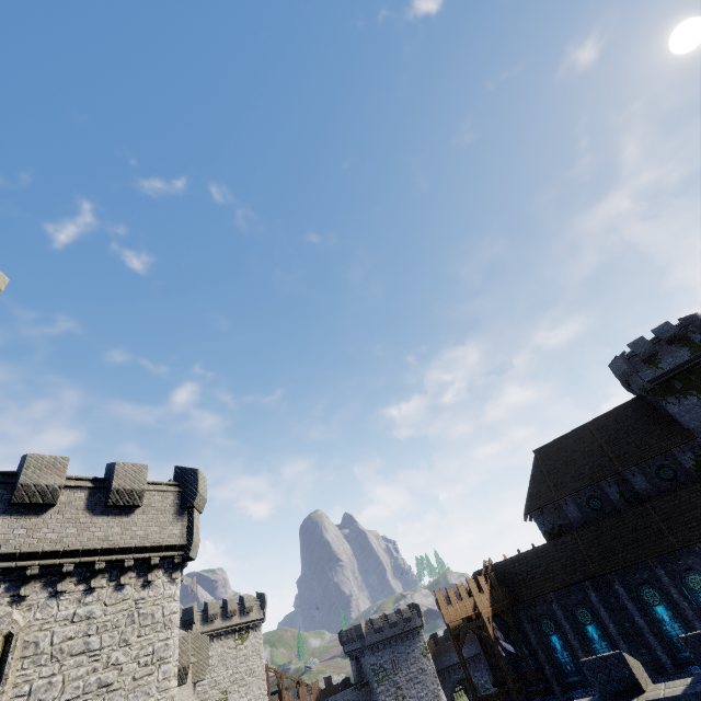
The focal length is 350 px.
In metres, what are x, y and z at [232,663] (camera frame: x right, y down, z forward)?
(-14.16, 37.61, 42.16)

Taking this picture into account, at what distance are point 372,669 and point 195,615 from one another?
1079 inches

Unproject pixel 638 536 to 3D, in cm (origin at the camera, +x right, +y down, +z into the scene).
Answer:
(2201, 1421, 2683)

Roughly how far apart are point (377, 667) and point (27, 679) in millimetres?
55384

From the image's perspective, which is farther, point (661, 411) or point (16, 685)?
point (661, 411)

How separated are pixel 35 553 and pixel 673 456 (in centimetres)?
4106

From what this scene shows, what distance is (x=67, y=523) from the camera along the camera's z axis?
13.3m

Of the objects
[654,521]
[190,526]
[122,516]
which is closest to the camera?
[122,516]

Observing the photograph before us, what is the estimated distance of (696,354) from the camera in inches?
1159

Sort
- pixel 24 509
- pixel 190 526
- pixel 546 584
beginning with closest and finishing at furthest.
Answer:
1. pixel 24 509
2. pixel 190 526
3. pixel 546 584

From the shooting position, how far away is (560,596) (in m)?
28.5

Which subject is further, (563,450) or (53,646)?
(563,450)

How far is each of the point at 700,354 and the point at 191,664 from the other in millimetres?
42337

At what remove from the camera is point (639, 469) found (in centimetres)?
3000

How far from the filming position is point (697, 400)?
2895 cm

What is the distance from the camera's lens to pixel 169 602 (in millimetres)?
14375

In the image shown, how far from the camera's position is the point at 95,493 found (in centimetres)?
1454

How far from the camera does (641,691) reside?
10.3 m

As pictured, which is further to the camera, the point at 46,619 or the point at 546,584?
the point at 546,584

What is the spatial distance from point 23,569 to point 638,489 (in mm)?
39694

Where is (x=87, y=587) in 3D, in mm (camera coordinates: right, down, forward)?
(-9700, 8732, 12906)

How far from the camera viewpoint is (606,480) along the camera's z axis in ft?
101

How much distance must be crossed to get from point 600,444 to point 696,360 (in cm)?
1037
